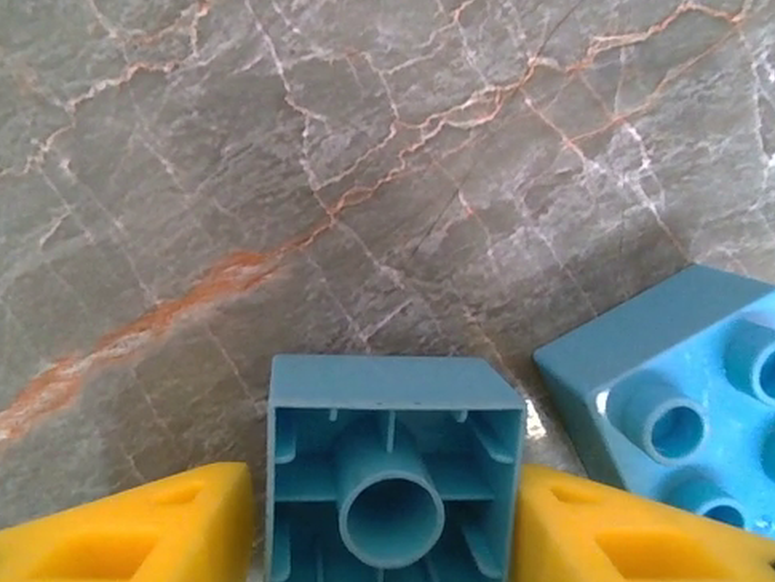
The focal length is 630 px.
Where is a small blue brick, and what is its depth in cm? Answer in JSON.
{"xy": [393, 451], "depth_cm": 8.0}
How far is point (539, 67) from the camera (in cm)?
9.4
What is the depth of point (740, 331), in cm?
8.4
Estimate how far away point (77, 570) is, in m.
0.070
